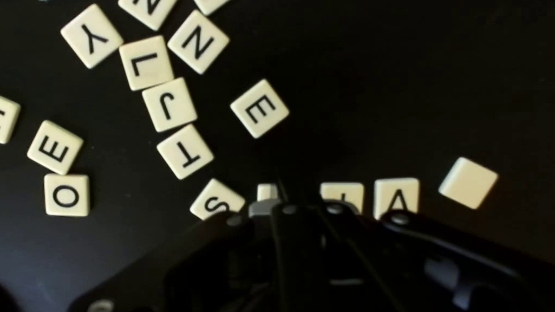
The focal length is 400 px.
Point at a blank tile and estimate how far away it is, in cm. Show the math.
Pixel: (468, 182)
Opposite edges: (457, 202), (479, 164)
Apparent size = sqrt((479 - 457)^2 + (202 - 164)^2) = 44 px
Actual size ≈ 1.9 cm
Depth = focal length * actual size / apparent size = 400 * 1.9 / 44 = 17.3 cm
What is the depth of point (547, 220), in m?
0.185
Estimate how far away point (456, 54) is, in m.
0.167
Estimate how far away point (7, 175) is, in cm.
17.9
